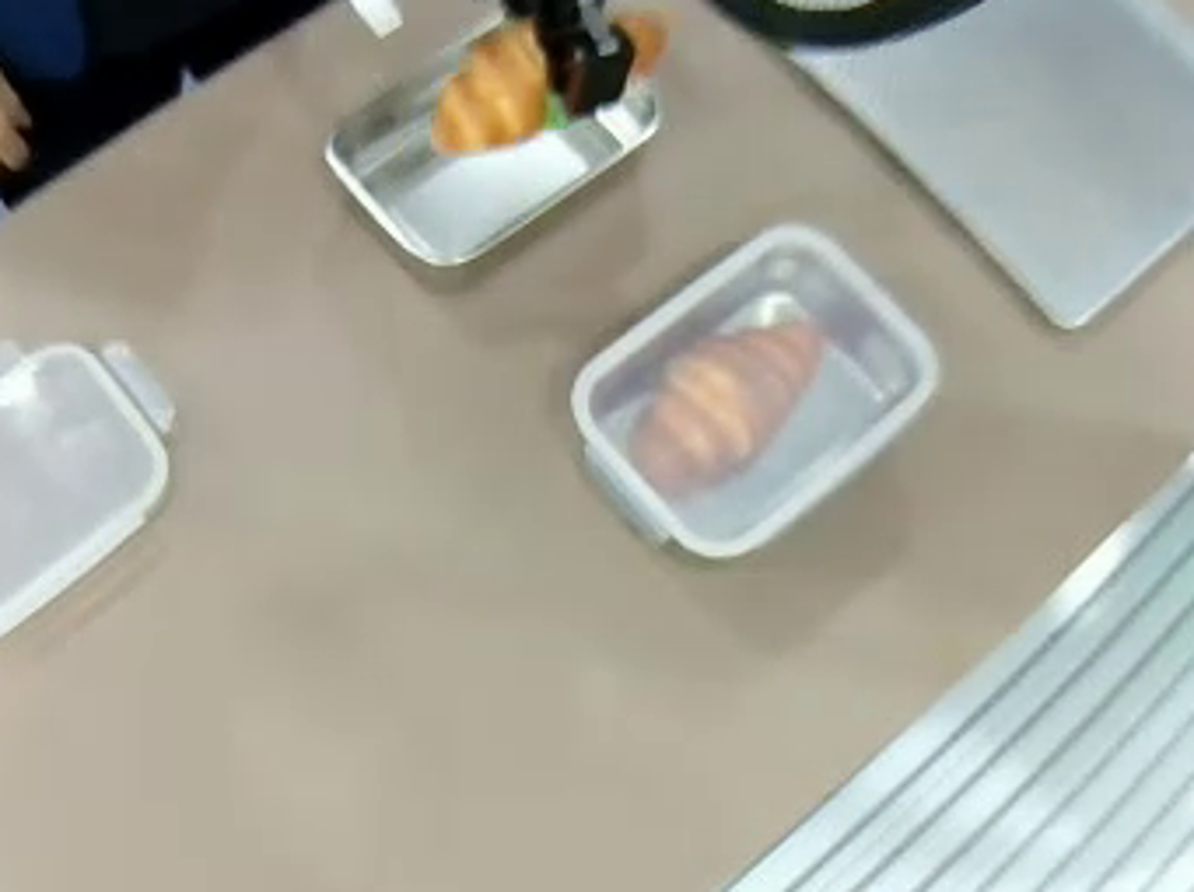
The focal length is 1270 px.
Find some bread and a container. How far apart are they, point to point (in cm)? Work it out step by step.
Bread: at (733, 386), depth ≈ 69.1 cm
Container: at (873, 383), depth ≈ 71.9 cm
Gap across the image ≈ 9.3 cm
Depth gap = 71.9 - 69.1 = 2.8 cm
Straight-line distance = √(gap across the image² + depth gap²) = √(9.3² + 2.8²) = 9.7 cm
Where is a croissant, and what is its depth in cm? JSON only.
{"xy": [495, 103], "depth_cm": 62.6}
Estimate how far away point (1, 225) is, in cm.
77.2
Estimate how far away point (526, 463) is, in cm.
72.5
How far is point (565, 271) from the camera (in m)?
0.754
